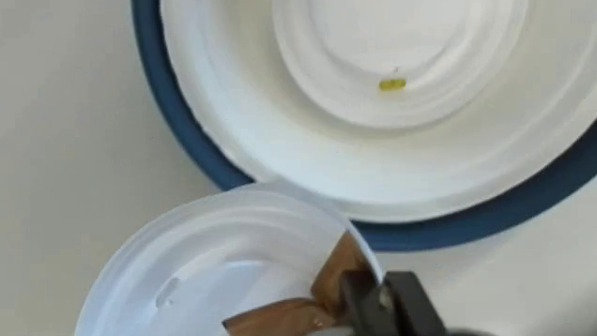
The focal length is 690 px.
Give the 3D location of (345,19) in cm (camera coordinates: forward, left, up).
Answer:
(26.3, -1.7, 5.5)

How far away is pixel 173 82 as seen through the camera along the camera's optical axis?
23.9 centimetres

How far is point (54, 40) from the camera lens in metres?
0.290

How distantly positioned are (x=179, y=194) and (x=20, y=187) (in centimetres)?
7.6

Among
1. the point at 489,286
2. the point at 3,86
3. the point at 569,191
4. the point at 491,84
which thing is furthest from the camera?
the point at 489,286

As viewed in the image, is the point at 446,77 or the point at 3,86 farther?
the point at 3,86

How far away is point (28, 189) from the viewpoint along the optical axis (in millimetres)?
319

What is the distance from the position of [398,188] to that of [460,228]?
27 millimetres

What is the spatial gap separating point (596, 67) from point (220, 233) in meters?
0.142

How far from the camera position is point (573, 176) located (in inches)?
9.48

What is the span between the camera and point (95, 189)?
32.0 centimetres

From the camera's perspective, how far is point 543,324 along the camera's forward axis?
14.08 inches

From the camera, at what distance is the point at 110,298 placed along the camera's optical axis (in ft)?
0.625

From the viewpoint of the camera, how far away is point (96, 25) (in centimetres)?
28.7

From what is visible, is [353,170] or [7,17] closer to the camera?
[353,170]

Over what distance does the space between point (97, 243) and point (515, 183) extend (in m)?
0.198

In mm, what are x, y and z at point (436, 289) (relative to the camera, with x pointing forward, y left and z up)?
(347, -69, -62)

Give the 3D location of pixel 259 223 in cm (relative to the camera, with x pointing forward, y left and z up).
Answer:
(19.5, 1.1, -1.6)

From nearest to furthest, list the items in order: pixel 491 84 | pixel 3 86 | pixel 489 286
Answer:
pixel 491 84 → pixel 3 86 → pixel 489 286

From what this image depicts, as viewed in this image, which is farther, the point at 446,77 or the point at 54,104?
the point at 54,104

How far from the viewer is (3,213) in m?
0.325

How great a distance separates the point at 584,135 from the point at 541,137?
0.014 metres

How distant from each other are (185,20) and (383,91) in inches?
3.17
